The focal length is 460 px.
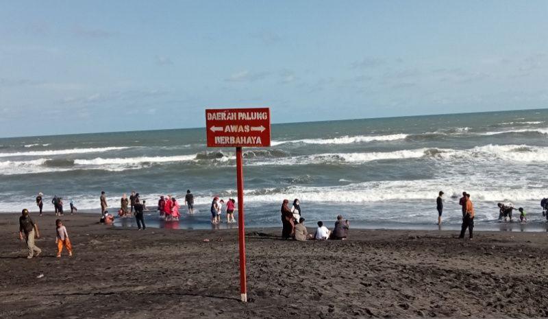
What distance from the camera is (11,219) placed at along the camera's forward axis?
874 inches

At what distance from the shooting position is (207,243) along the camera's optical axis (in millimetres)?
14602

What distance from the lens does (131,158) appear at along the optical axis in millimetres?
54938

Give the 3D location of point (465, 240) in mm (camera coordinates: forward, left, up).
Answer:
(14242, -5894, -2488)

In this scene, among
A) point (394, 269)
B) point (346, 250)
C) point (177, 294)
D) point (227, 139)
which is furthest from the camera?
point (346, 250)

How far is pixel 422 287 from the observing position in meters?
8.50

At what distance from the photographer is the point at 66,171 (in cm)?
4272

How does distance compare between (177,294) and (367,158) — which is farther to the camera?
(367,158)

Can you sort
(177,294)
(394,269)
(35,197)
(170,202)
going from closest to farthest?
(177,294)
(394,269)
(170,202)
(35,197)

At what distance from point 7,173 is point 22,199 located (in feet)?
57.9

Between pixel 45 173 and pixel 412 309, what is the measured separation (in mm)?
42664

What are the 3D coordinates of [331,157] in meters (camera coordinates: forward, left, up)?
(44.50, -5.50, 0.20)

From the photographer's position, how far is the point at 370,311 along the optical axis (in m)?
7.06

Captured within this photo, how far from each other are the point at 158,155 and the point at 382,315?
53129 millimetres

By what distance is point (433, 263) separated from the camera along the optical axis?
10648mm

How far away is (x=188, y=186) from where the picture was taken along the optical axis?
31781 mm

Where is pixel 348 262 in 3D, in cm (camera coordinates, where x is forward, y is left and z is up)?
(1045, -168, -232)

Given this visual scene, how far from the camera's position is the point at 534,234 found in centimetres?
1505

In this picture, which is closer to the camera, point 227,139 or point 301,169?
point 227,139

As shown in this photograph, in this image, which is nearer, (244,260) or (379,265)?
(244,260)

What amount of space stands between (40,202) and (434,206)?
19.6 meters

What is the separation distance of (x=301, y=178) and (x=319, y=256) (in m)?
21.0

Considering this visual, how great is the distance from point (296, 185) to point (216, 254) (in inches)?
683
